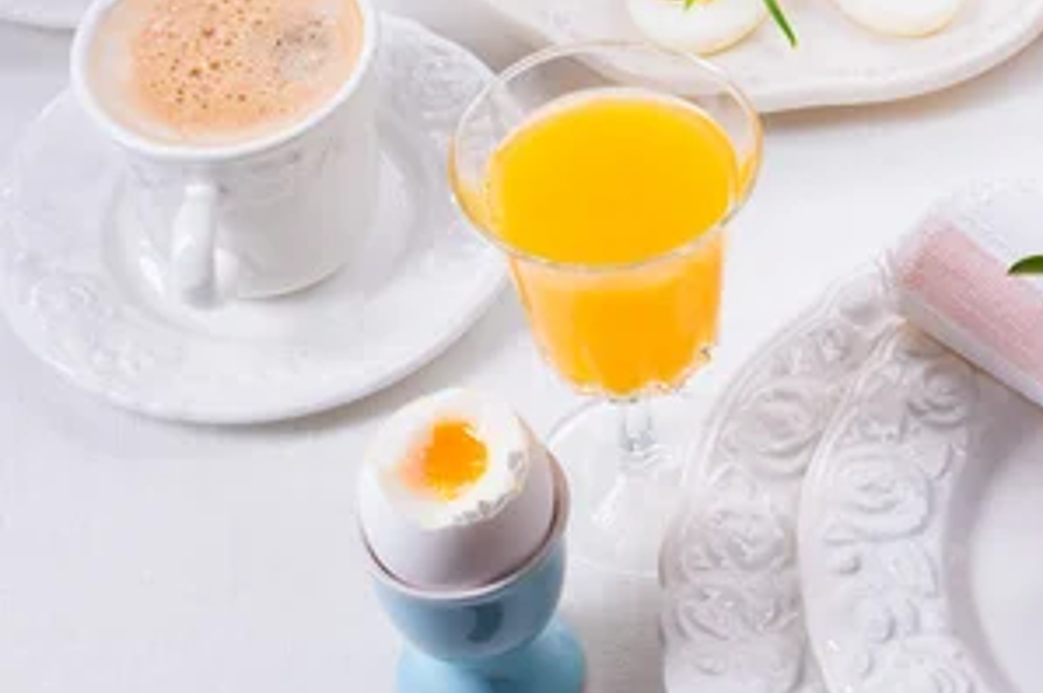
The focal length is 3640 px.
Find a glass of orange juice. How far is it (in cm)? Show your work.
Location: (614, 253)
Opposite edges: (600, 43), (628, 568)
Apparent size = sqrt((628 - 600)**2 + (568 - 43)**2) = 526 px
Real size ~ 14.7 cm
Depth = focal length * real size / apparent size = 3640 * 14.7 / 526 = 101.7 cm
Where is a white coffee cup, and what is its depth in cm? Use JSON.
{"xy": [253, 176], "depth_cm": 105.0}
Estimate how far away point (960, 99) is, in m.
1.137
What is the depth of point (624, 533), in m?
1.038
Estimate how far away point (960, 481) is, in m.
1.019
